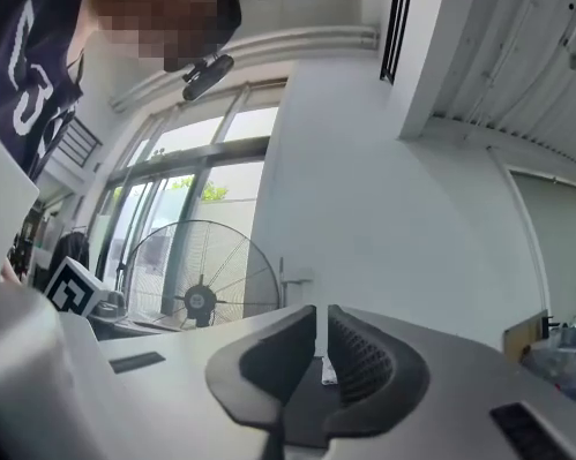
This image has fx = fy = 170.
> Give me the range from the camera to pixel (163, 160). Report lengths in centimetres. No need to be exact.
Looks like 229 centimetres.
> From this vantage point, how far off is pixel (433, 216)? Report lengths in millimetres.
1015 millimetres or so.
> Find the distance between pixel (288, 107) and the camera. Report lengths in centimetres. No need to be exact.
That's 174 centimetres.
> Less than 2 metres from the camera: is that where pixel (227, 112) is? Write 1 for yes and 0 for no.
0
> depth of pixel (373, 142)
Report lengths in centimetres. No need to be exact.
It's 134 centimetres away.
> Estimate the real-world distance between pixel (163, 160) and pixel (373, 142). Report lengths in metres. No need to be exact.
It's about 2.81 metres.
